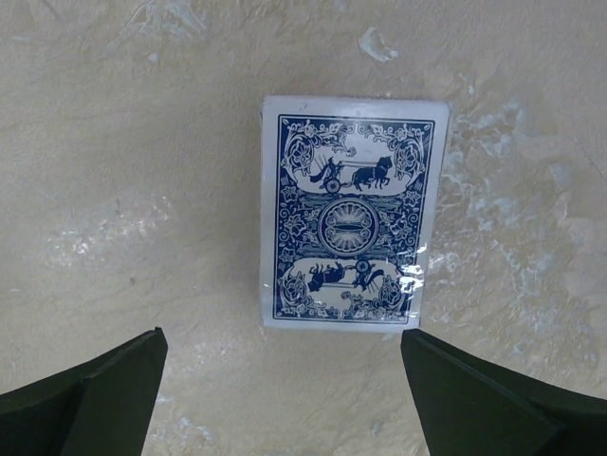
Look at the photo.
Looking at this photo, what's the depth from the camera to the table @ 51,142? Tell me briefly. 16.2 centimetres or so.
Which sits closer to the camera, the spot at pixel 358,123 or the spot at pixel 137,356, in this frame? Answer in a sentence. The closer one is the spot at pixel 137,356.
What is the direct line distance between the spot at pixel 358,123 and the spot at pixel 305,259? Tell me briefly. Roughly 5.4 centimetres.
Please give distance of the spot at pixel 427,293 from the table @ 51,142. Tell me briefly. ~17.1 centimetres
